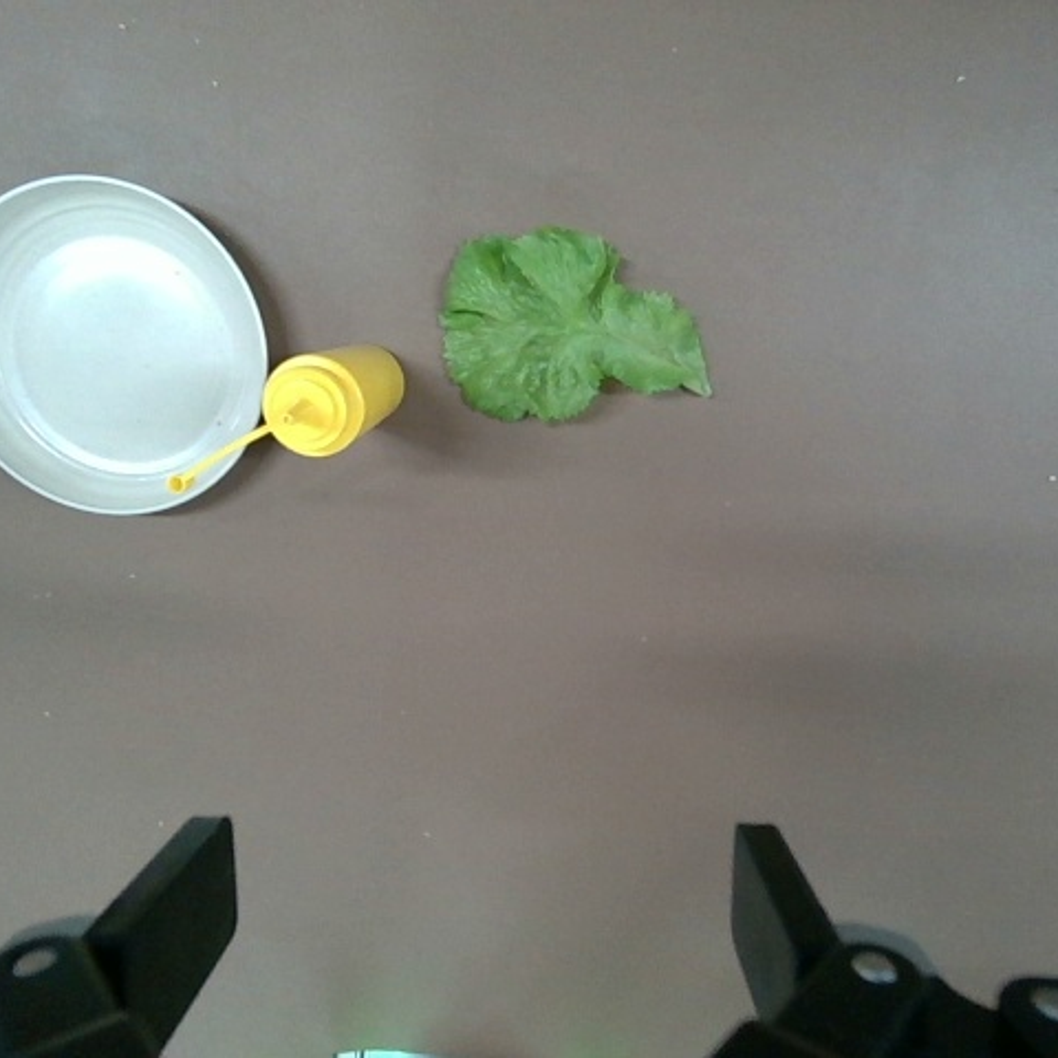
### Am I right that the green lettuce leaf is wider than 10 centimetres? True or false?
true

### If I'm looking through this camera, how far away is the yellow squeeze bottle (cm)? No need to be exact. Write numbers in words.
thirty-nine centimetres

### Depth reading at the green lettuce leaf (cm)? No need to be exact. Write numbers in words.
fifty-one centimetres

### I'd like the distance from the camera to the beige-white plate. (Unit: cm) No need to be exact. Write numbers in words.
fifty-two centimetres

